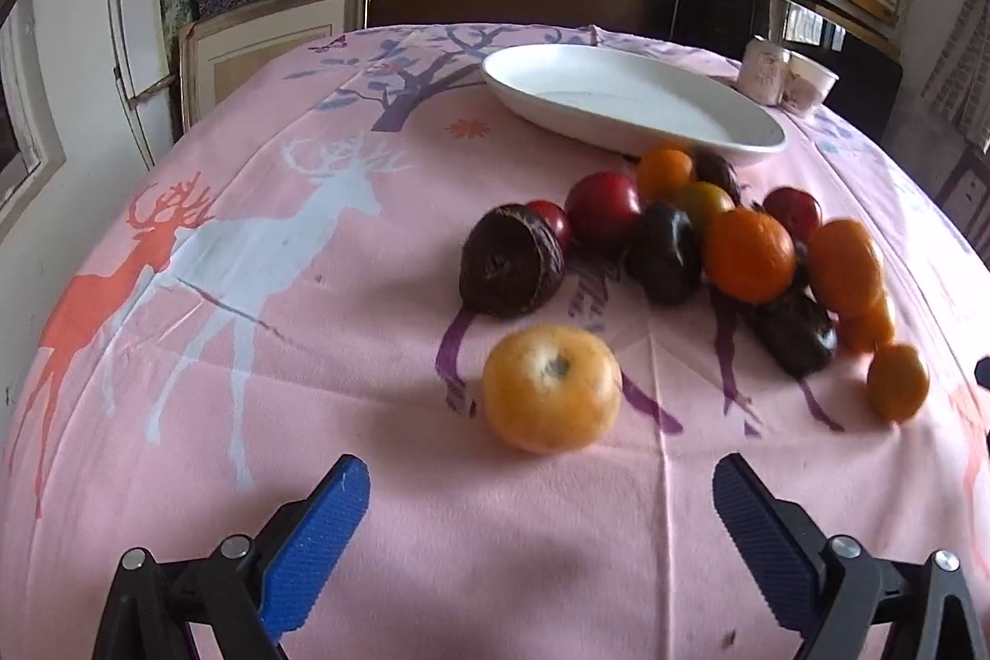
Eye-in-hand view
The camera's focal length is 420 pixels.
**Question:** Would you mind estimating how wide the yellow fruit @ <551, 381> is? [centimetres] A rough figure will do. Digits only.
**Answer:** 4

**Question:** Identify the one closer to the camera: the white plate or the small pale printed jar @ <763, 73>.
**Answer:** white plate

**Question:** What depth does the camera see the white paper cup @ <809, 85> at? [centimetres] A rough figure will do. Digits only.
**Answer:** 40

